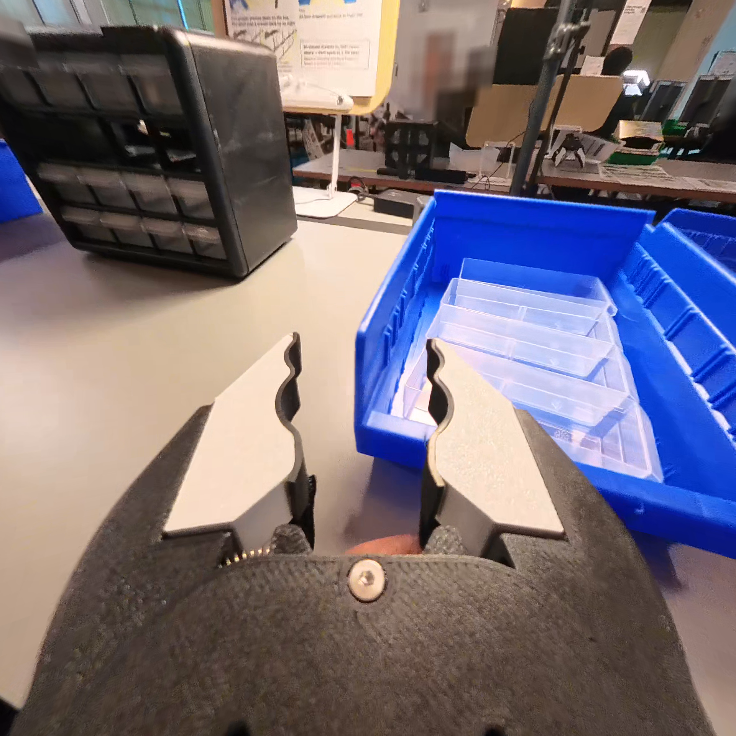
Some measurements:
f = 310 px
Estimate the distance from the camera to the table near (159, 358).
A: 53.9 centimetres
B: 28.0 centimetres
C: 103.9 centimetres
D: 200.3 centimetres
B: 28.0 centimetres
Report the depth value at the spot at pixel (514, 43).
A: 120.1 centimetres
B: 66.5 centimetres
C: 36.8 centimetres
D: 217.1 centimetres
A: 120.1 centimetres
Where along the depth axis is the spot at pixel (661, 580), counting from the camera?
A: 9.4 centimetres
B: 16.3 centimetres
B: 16.3 centimetres
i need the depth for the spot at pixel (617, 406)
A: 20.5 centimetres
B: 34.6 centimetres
A: 20.5 centimetres
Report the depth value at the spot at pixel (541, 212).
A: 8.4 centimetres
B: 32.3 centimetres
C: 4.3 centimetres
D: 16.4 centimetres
B: 32.3 centimetres
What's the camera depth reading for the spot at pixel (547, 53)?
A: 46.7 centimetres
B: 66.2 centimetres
A: 46.7 centimetres
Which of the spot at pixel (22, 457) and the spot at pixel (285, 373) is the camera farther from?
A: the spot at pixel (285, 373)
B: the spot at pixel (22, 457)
B: the spot at pixel (22, 457)
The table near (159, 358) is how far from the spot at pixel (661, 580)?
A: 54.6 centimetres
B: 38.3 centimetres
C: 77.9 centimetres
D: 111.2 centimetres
B: 38.3 centimetres
